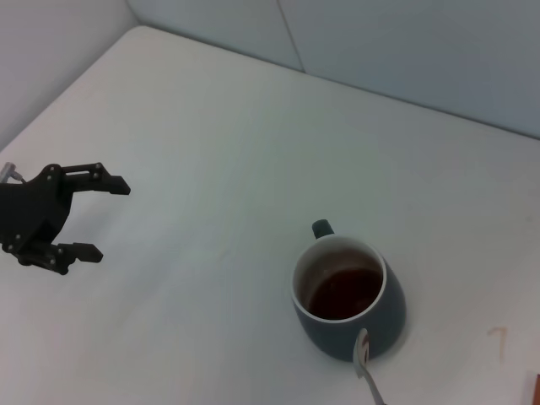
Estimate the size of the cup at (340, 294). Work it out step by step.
Actual size ≈ 11.0 cm
Edges: (294, 268), (402, 330)
Apparent size = √((402 - 294)² + (330 - 268)²) = 125 px
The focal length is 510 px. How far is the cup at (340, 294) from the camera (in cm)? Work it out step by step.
Depth = focal length · actual size / apparent size = 510 · 11.0 / 125 = 44.9 cm
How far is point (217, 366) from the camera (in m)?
0.493
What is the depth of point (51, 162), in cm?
76.6
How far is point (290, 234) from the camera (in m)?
0.552
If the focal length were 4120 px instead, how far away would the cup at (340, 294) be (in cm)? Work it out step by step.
Depth = focal length · actual size / apparent size = 4120 · 11.0 / 125 = 362.6 cm
